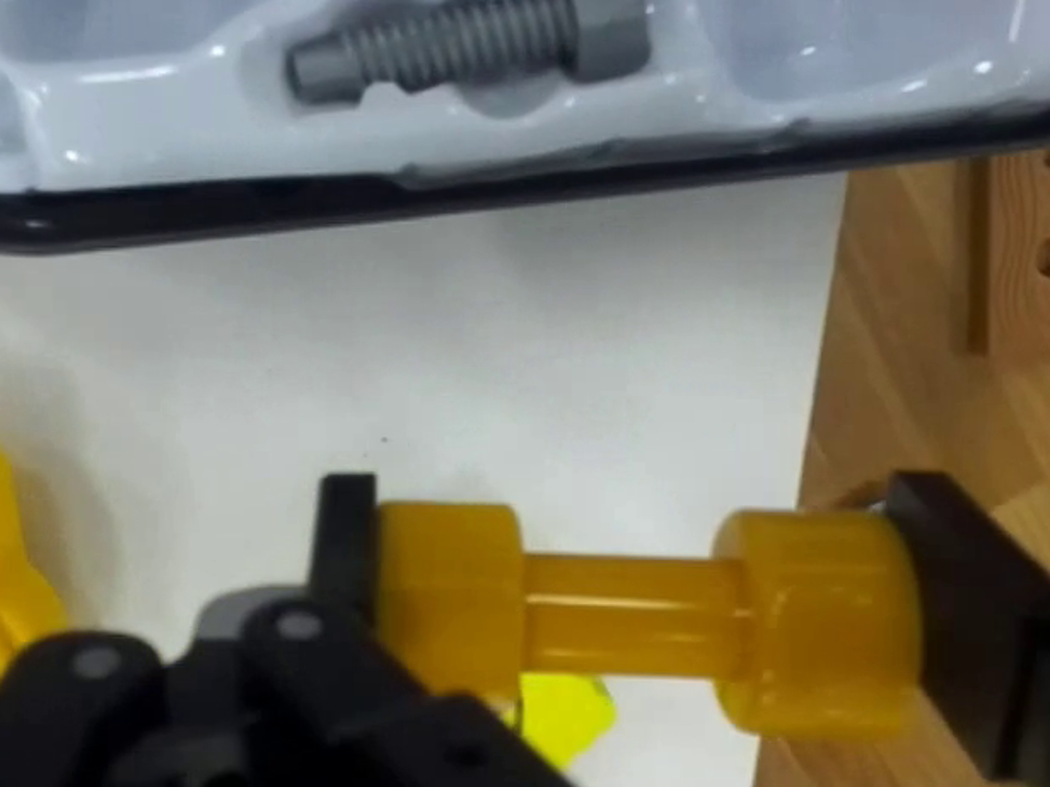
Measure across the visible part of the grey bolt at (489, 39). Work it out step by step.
Actual size ≈ 5.4 cm
Edges: (290, 89), (644, 1)
Size in the image = √((644 - 290)² + (89 - 1)²) = 365 px
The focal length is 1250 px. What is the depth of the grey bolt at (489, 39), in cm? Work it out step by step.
Depth = focal length × actual size / size in the image = 1250 × 5.4 / 365 = 18.5 cm
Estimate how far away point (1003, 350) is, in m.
0.36
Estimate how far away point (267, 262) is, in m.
0.24
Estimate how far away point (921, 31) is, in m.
0.19
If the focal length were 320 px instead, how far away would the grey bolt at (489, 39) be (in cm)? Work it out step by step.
Depth = focal length × actual size / size in the image = 320 × 5.4 / 365 = 4.7 cm
